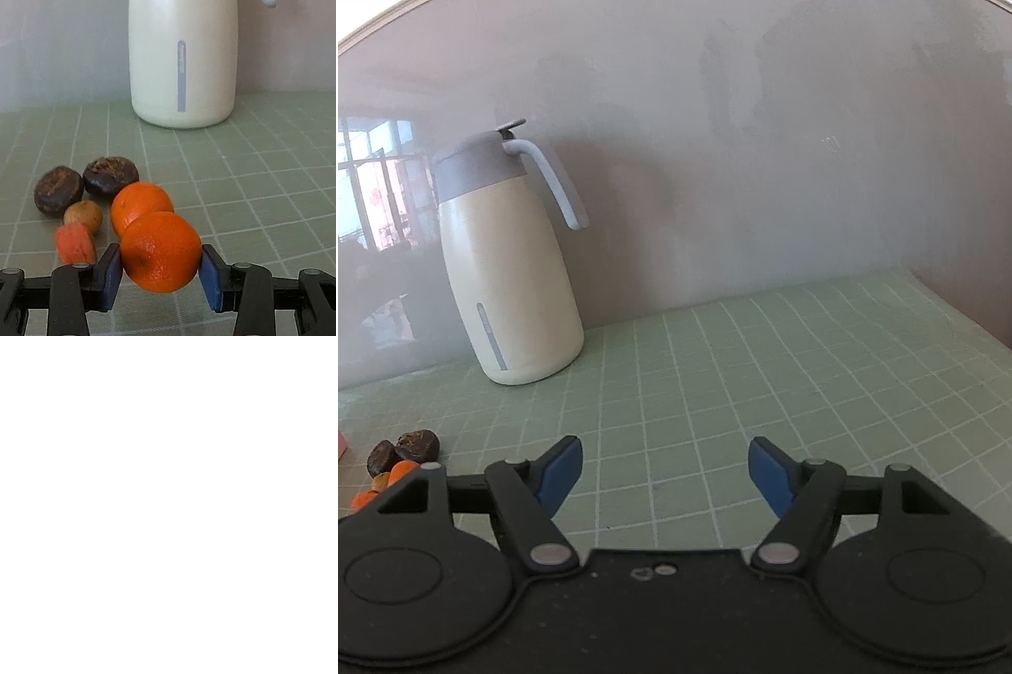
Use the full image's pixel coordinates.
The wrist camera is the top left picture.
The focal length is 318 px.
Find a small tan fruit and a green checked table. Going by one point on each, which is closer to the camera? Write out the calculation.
Small tan fruit: pixel (84, 216), depth ≈ 20.4 cm
Green checked table: pixel (310, 213), depth ≈ 23.3 cm
Compare the depths: 20.4 < 23.3
Closer: small tan fruit
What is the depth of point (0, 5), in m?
0.363
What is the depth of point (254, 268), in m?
0.098
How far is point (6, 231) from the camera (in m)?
0.222
